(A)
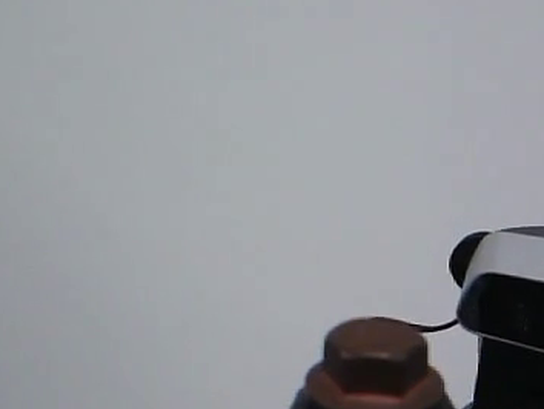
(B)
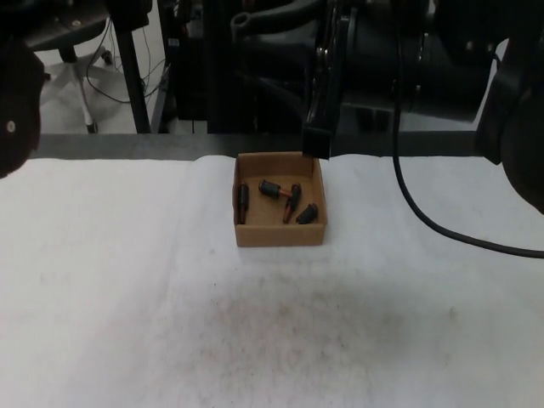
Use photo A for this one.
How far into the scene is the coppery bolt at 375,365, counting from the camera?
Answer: 9.4 cm
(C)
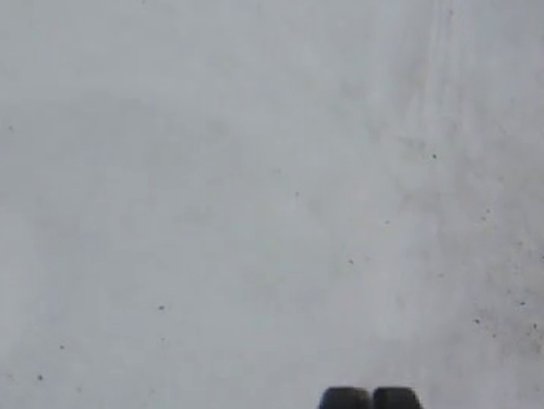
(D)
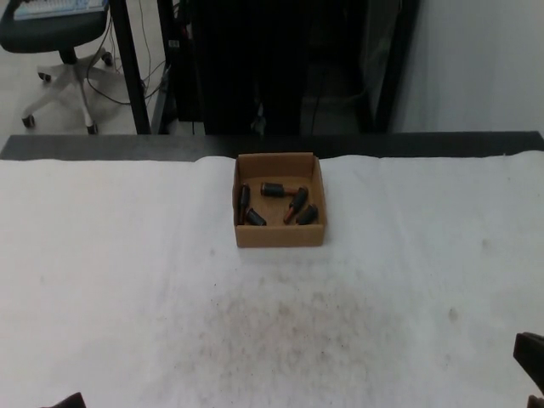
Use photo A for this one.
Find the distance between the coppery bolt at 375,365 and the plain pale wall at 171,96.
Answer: 65.3 cm
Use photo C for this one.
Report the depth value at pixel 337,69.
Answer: 28.1 cm
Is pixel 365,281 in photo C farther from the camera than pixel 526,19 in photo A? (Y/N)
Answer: N
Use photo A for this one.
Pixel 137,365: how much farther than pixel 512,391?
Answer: 56.7 cm
